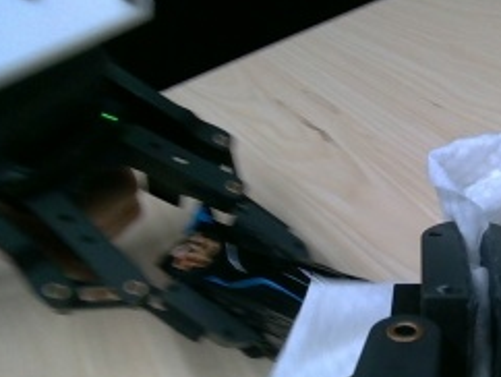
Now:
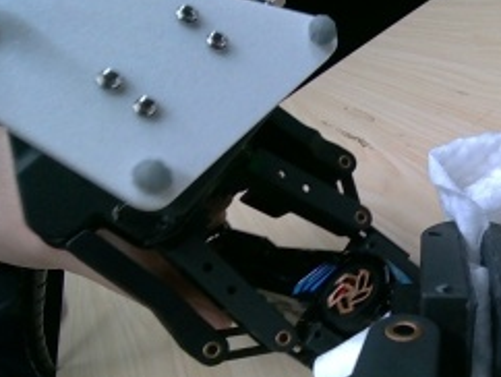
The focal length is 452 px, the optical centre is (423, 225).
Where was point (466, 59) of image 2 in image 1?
[441, 68]
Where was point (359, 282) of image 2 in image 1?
moved
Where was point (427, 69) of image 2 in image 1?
[398, 69]
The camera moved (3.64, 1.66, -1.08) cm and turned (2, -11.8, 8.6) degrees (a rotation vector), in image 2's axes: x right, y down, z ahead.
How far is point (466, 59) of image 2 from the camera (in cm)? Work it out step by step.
Same point in image 1: (441, 68)
Lens distortion: small
Without the rotation = (441, 68) rotated by (-2, 11.8, -8.6) degrees = (512, 74)
Shift in x = 512 - 466 = 46 px
Pixels from centre = 512 - 423 = 89 px
Depth = (focal length * move right - pixels from centre * move ahead) / shift = (452 * 3.64 - 89 * (-1.08)) / 46 = (1645.28 - (-96.12)) / 46 = 1741.4 / 46 = 37.9 cm
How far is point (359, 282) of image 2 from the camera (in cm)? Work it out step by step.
Same point in image 1: it moved, so can't triangulate
Estimated depth ~ 16.0 cm
